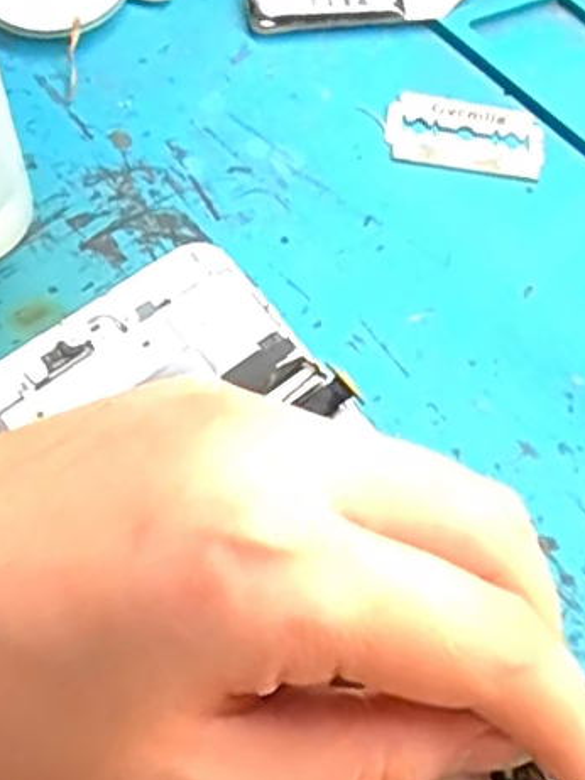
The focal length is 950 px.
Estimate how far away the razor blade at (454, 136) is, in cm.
25.8
